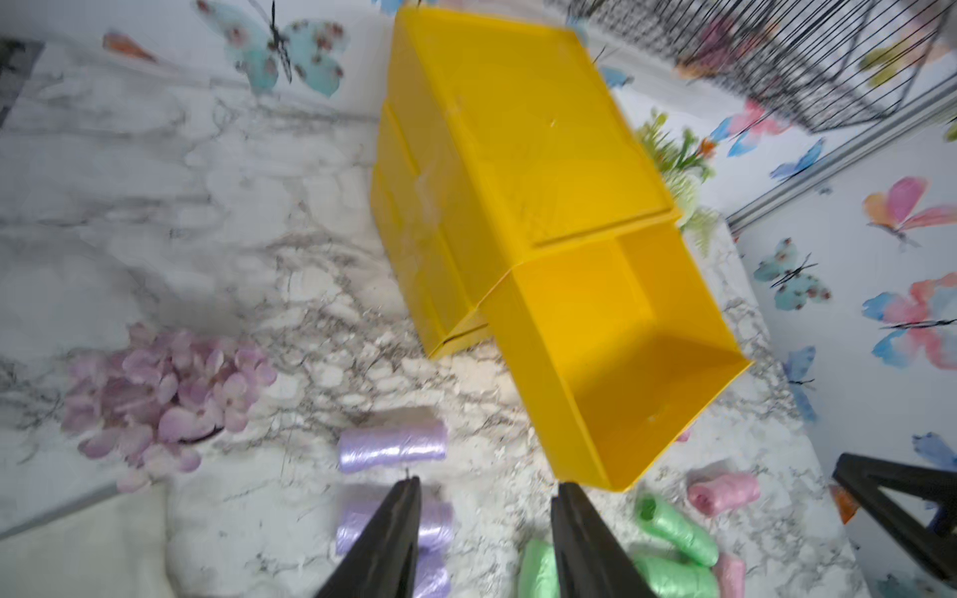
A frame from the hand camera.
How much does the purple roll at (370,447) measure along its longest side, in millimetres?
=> 99 millimetres.
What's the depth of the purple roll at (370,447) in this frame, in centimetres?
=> Estimated at 30.8 centimetres.
